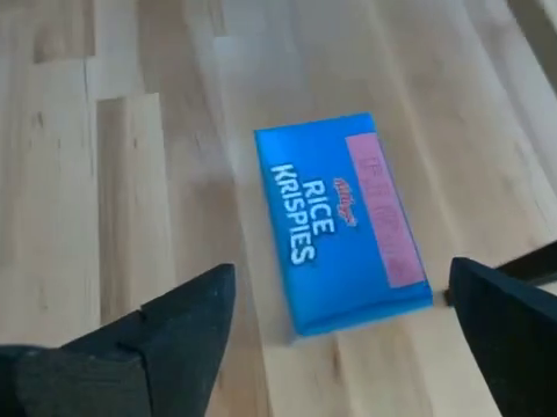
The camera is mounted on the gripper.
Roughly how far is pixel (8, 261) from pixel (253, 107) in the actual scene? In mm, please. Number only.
184
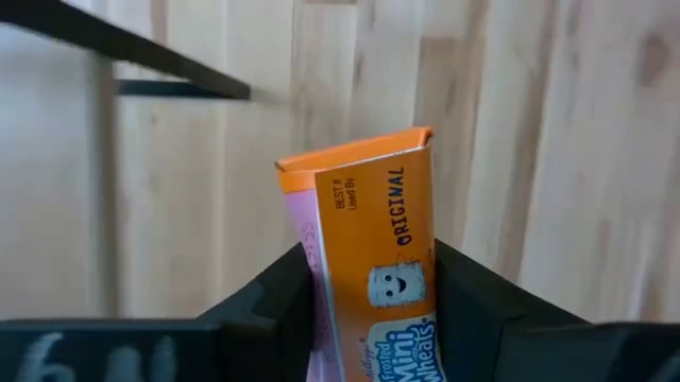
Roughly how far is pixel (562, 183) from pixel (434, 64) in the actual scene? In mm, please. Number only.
120
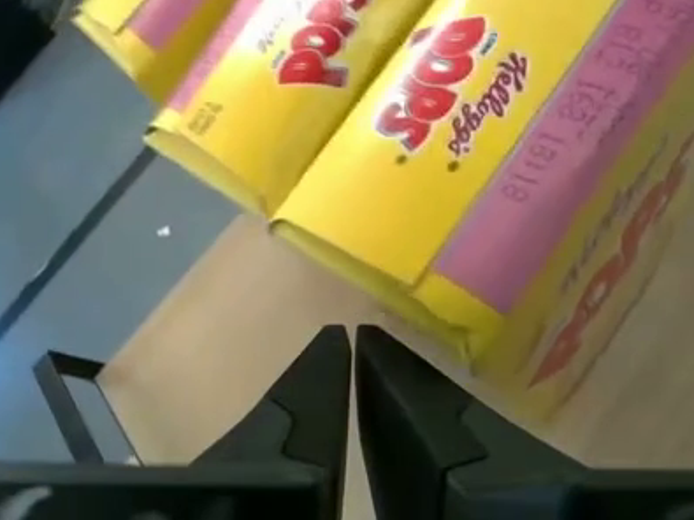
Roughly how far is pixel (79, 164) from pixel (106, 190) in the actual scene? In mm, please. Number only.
210
